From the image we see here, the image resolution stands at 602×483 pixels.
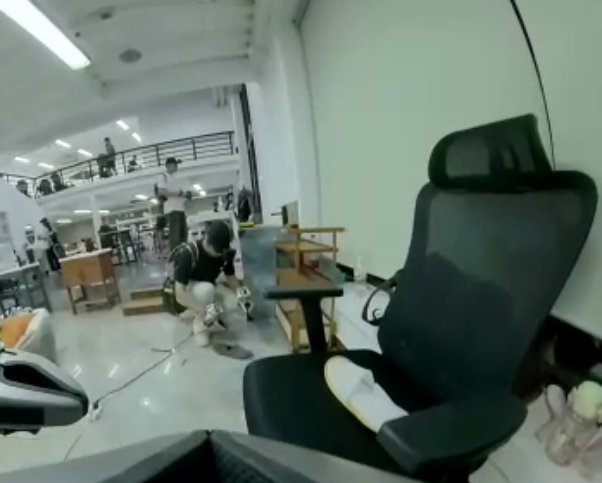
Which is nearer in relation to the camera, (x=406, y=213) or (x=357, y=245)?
(x=406, y=213)

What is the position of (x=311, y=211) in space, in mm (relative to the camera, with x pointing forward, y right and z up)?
(2360, 91, 259)

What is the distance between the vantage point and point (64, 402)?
120 millimetres

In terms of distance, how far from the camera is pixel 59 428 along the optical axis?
70.0cm

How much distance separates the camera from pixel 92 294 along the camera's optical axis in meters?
2.743

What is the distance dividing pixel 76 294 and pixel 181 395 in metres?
2.917

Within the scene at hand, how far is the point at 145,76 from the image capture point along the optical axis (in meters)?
2.773

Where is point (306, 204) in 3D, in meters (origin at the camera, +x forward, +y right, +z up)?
(2.347, 0.048, 0.317)

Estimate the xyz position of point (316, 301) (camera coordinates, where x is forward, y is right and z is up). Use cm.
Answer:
(80.2, 5.1, -17.8)

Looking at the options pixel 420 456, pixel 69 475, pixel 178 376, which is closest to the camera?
pixel 69 475

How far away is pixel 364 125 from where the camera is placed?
62.00 inches

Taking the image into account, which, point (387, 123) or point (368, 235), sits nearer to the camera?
point (387, 123)

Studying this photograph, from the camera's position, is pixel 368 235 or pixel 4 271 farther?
pixel 4 271

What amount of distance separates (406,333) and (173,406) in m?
1.147

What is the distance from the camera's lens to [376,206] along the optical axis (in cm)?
156.7

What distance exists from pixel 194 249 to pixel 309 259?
907 millimetres

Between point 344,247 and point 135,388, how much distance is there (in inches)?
67.51

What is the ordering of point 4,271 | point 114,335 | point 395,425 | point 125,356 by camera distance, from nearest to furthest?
1. point 395,425
2. point 125,356
3. point 114,335
4. point 4,271

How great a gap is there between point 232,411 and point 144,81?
3.740 m

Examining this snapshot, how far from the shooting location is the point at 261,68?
2.906 m

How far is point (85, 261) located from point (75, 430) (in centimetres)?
247.9

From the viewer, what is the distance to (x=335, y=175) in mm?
2033

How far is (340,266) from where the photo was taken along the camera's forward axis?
2.062m
